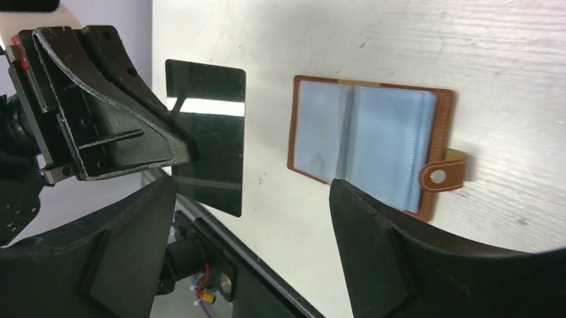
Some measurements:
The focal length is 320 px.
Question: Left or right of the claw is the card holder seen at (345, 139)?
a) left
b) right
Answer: b) right

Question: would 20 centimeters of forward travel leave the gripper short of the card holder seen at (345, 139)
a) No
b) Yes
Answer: a) No

